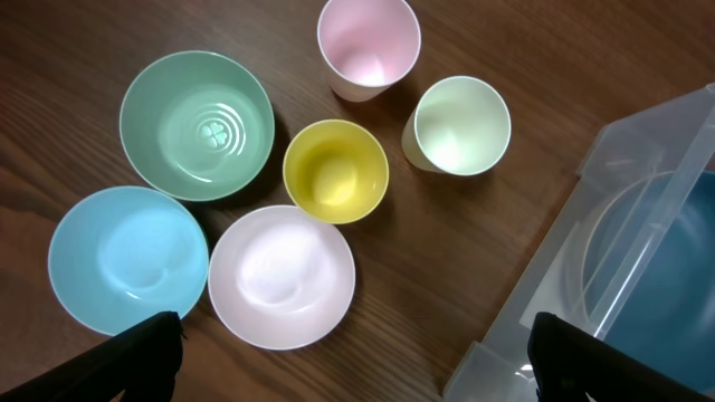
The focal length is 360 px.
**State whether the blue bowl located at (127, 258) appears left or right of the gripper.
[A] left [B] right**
[A]

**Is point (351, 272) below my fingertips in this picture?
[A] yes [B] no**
[B]

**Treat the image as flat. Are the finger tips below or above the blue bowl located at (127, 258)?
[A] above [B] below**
[B]

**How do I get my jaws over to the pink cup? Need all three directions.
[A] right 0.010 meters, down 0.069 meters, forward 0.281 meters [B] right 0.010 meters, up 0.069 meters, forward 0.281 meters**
[B]

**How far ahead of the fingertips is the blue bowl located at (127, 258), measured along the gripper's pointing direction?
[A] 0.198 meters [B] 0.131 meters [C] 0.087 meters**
[A]

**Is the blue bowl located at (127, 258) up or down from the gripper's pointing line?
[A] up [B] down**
[B]

